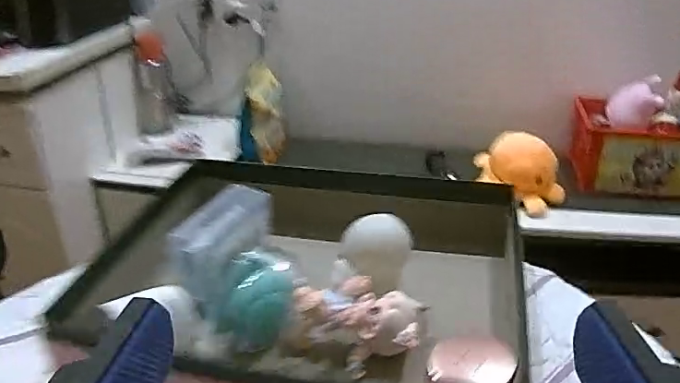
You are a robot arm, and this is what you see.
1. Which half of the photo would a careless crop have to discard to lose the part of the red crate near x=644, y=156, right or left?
right
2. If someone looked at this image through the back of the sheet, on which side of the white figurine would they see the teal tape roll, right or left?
right
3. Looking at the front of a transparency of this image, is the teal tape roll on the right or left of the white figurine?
left
